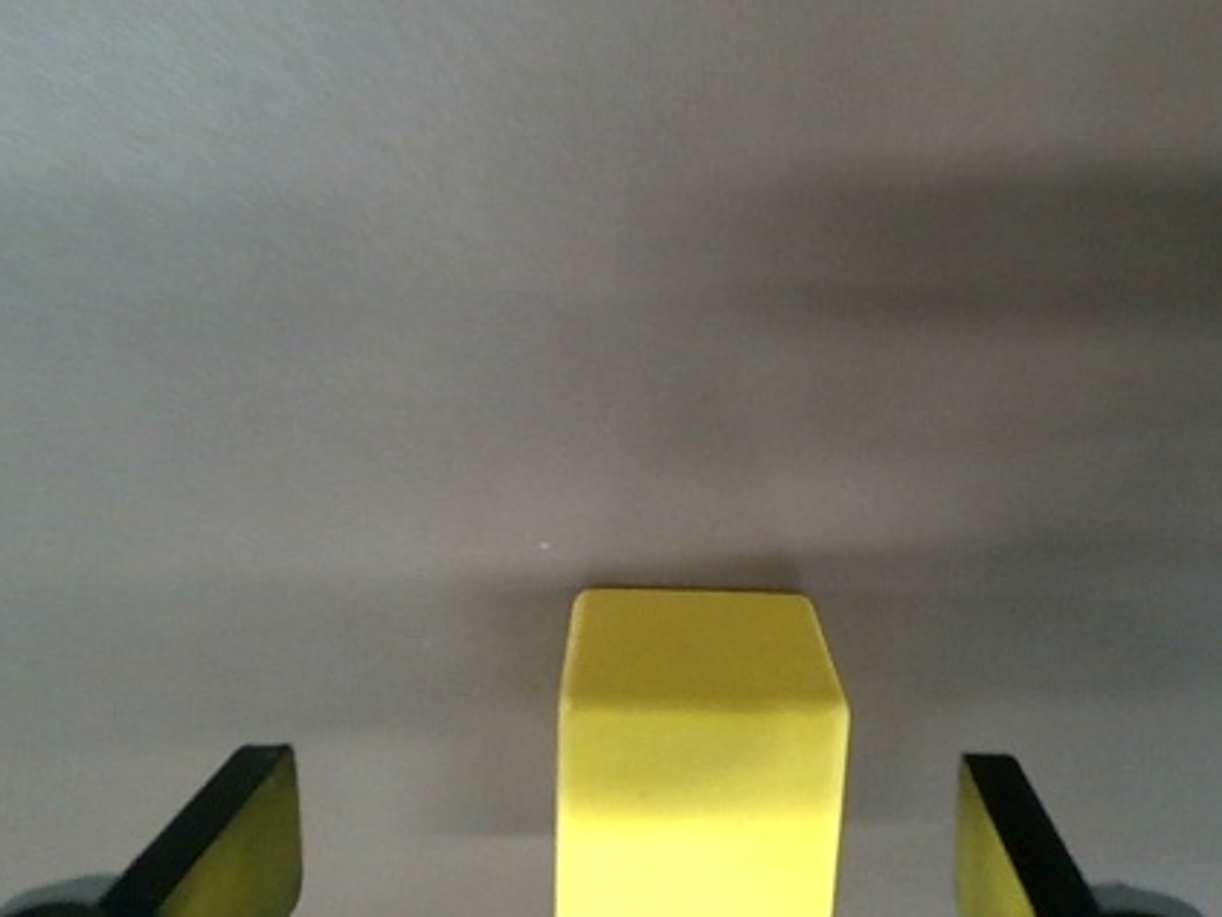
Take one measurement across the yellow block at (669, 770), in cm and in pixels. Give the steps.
Actual size: about 4.9 cm
Edges: (558, 770), (843, 770)
Size in the image = 843 - 558 = 285 px
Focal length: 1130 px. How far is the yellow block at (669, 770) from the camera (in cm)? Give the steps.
Depth = focal length * actual size / size in the image = 1130 * 4.9 / 285 = 19.4 cm
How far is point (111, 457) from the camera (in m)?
0.227
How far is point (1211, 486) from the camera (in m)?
0.240
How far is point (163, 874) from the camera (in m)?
0.117
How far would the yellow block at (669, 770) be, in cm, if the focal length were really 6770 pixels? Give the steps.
Depth = focal length * actual size / size in the image = 6770 * 4.9 / 285 = 116.4 cm
